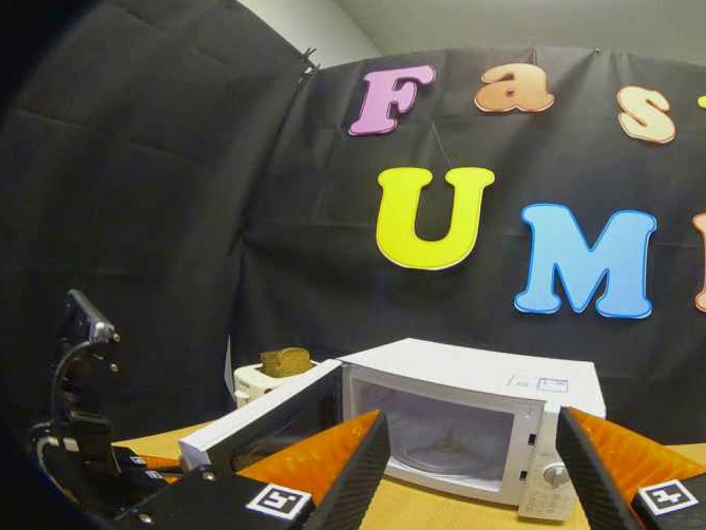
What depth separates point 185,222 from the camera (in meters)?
1.14

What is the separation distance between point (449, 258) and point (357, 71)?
95.1 cm

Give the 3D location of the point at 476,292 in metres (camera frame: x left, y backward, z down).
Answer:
(-0.296, -0.773, 0.077)

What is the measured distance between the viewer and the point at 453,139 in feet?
2.87

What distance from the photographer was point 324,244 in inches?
40.54

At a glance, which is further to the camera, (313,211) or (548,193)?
(313,211)

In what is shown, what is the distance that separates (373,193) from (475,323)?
1.665 ft

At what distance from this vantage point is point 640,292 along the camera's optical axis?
55.1cm

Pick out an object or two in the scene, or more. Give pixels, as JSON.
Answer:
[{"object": "microwave", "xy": [479, 410]}]

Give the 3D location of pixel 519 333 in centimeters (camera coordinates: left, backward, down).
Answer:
(-38.1, -70.2, 18.4)

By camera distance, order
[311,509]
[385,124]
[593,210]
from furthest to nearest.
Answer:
[385,124]
[593,210]
[311,509]

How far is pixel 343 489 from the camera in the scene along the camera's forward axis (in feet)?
0.29

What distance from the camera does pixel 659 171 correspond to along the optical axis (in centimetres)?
55.3

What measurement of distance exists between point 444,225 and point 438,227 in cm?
1.8

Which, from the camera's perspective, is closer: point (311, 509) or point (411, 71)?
point (311, 509)

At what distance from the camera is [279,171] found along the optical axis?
119.3 centimetres

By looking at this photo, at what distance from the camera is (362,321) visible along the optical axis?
36.75 inches

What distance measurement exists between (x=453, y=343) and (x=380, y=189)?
0.53m
